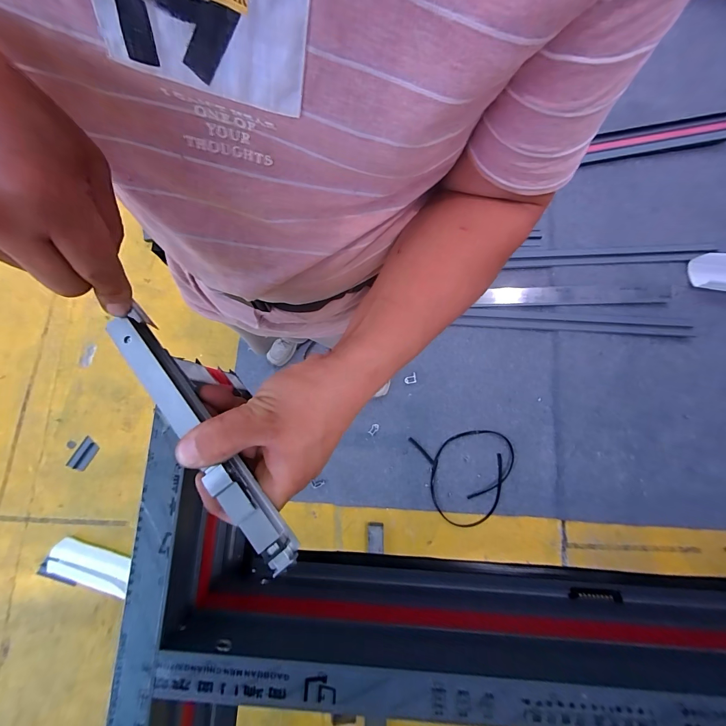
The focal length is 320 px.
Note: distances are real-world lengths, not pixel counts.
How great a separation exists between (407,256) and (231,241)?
0.140m

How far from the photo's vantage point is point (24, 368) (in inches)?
53.69

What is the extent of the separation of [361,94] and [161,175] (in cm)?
14.7

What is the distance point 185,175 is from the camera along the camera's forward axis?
22.0 centimetres

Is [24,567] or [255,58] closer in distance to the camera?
[255,58]

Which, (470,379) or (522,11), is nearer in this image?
(522,11)

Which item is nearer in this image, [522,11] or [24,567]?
[522,11]

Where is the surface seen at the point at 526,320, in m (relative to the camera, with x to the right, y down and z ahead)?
(0.687, -0.179, 1.368)

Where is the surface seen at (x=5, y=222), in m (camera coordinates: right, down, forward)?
(-0.162, -0.064, 0.147)

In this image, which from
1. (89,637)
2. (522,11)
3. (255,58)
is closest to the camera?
(522,11)

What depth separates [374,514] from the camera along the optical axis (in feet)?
4.099

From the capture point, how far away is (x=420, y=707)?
0.621ft

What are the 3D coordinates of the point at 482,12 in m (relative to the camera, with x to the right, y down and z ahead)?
(0.049, -0.145, 0.134)

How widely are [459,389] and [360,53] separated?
1259 millimetres

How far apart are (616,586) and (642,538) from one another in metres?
1.260

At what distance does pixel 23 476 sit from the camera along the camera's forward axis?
1.252 metres

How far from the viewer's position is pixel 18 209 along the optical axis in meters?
0.145

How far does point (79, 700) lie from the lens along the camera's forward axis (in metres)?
1.182

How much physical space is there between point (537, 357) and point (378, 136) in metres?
1.331

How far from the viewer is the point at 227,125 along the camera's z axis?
198 millimetres

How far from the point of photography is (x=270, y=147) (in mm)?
208

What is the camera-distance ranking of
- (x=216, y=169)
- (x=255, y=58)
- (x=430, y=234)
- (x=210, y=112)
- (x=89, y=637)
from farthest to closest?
(x=89, y=637) > (x=430, y=234) > (x=216, y=169) > (x=210, y=112) > (x=255, y=58)

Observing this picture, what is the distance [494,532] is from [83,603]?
1514mm
